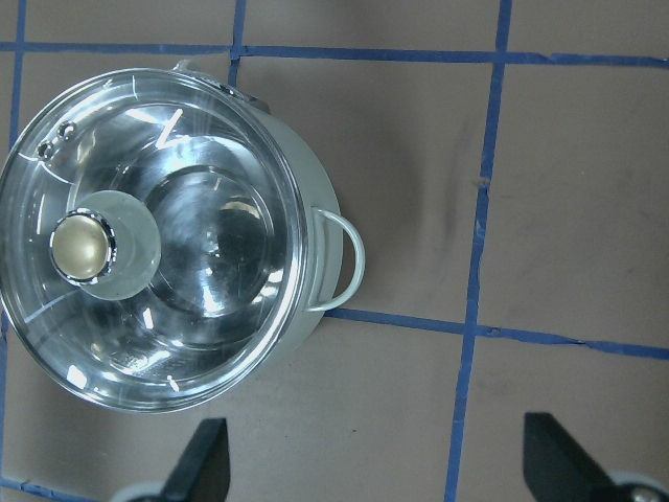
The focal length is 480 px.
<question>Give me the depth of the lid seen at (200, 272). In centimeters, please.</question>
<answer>approx. 42.9 cm</answer>
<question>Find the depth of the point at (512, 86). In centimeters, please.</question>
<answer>approx. 41.1 cm</answer>
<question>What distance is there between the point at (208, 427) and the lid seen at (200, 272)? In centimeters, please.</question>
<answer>approx. 30.9 cm</answer>
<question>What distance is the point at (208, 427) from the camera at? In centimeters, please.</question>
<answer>approx. 13.4 cm</answer>
